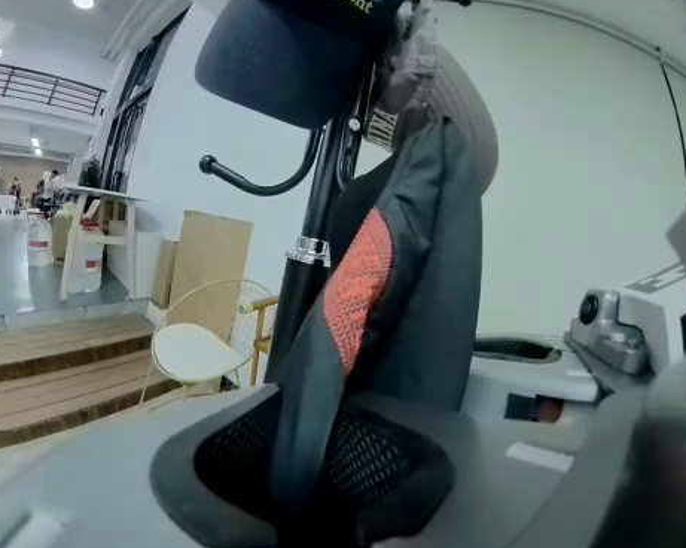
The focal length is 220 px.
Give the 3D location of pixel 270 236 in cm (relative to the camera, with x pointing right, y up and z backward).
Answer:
(-33.1, 17.7, -98.3)

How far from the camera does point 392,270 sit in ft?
0.292

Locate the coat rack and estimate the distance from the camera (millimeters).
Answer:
(307, 256), 208 millimeters

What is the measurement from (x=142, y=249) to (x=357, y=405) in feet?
5.996

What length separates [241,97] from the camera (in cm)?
11.7

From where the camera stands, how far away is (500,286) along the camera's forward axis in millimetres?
860

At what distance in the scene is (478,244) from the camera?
0.339ft

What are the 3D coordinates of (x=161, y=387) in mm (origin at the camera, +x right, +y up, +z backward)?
(-947, -625, -880)

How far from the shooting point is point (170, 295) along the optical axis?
1235 millimetres

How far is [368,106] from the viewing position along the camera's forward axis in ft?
0.610

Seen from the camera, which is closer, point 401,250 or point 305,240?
point 401,250

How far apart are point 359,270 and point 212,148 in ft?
4.952

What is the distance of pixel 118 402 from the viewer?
0.649 m

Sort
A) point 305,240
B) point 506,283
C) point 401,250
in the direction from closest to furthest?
point 401,250
point 305,240
point 506,283

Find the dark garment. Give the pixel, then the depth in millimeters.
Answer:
(421, 288), 102 millimeters

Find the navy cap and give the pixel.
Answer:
(304,33)

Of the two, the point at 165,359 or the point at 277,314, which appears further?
the point at 165,359

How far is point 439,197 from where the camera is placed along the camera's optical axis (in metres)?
0.102

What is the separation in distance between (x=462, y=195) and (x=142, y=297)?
6.315ft
